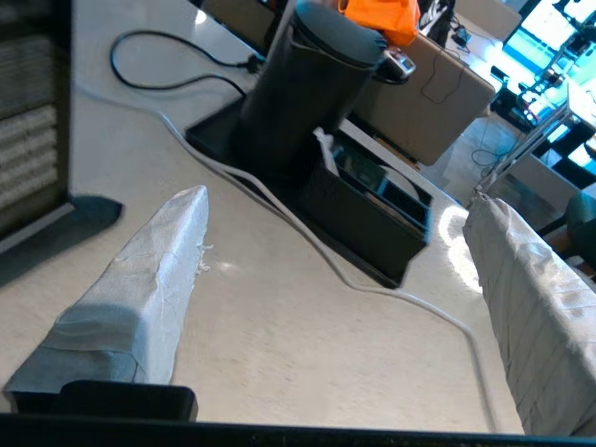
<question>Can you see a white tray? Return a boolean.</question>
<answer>False</answer>
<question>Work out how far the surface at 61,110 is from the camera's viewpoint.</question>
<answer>27.7 centimeters.</answer>
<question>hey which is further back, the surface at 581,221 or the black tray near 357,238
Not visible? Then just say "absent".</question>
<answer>The surface at 581,221 is deeper.</answer>
